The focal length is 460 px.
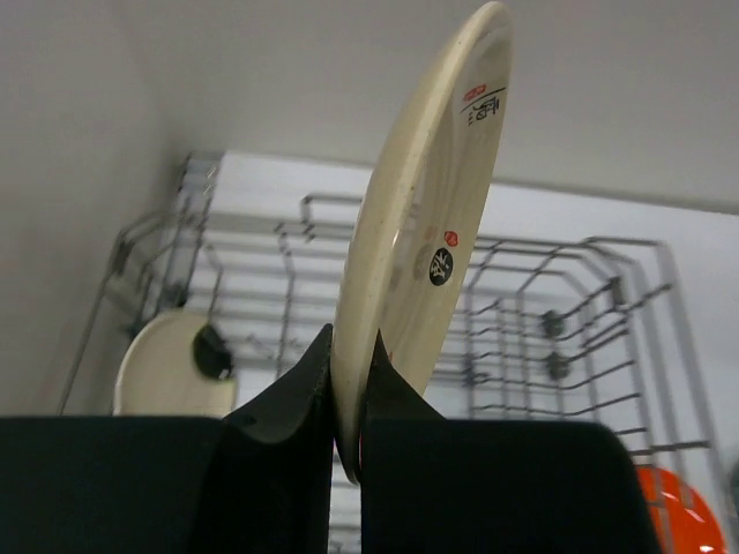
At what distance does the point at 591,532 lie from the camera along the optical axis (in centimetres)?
3.0

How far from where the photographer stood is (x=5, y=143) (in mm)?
324

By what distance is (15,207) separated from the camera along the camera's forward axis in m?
0.341

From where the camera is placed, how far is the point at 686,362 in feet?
1.922

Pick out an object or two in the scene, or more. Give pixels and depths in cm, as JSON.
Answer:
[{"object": "round cream plate", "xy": [427, 208], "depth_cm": 18.7}]

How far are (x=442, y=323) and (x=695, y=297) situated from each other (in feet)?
1.949

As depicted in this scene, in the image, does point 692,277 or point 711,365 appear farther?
point 692,277

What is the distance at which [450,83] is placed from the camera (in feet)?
0.317

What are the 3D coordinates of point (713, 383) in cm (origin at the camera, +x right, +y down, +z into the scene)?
(44.5, 13.3, 58.1)

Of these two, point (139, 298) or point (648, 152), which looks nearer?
point (139, 298)

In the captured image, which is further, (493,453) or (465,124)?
(465,124)

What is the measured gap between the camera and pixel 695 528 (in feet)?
1.637

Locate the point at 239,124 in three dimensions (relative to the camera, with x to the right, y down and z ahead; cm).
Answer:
(-17.1, -20.7, 59.6)

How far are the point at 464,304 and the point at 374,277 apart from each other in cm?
51.1

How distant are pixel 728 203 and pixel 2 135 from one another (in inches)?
35.60

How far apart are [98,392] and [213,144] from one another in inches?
14.57

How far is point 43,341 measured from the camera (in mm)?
388

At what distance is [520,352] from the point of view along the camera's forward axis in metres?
0.569
